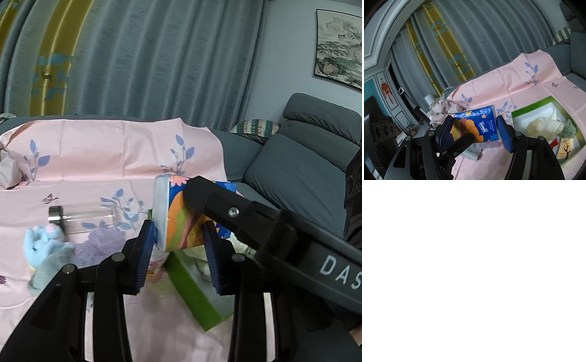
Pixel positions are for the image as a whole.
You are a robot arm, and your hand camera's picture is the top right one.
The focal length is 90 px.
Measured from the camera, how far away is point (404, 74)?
1.32 m

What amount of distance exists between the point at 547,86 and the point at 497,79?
37.6cm

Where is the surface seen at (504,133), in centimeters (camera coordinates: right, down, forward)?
(3.3, 4.3, 8.3)

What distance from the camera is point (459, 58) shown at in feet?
3.43

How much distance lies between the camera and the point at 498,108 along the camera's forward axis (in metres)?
0.51

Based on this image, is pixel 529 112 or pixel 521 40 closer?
pixel 529 112

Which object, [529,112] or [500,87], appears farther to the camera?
[500,87]

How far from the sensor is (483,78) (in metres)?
0.68

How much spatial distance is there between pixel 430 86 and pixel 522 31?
5.247 ft

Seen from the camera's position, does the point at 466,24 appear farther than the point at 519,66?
Yes

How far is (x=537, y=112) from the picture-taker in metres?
0.29

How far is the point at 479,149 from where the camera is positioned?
297 mm

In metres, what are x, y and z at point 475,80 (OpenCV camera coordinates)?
(0.009, -0.117, 0.716)

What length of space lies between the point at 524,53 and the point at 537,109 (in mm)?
888

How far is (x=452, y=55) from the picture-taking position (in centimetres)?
101.4

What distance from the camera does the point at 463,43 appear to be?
95.2cm

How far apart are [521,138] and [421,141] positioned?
9.9 cm
